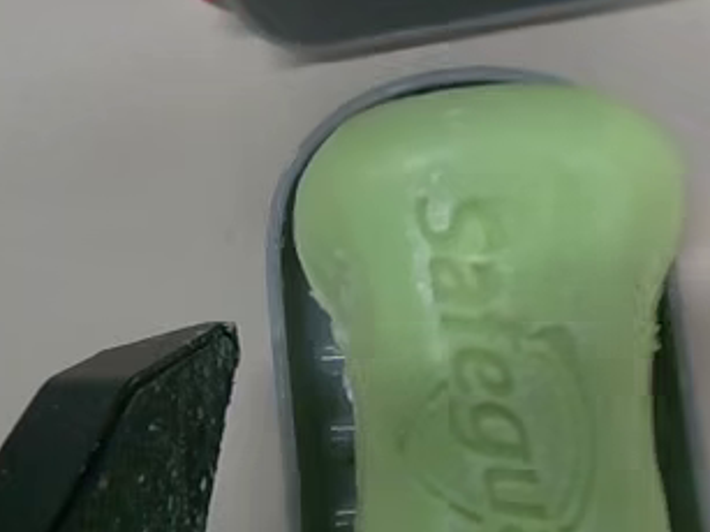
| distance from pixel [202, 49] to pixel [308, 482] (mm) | 74 |
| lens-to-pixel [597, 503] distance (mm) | 98 |
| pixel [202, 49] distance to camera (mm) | 154 |
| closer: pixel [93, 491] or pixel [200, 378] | pixel [93, 491] |
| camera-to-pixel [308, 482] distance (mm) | 127 |
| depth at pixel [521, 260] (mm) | 104 |
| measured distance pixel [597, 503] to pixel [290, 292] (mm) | 58 |
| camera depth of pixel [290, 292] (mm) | 136 |
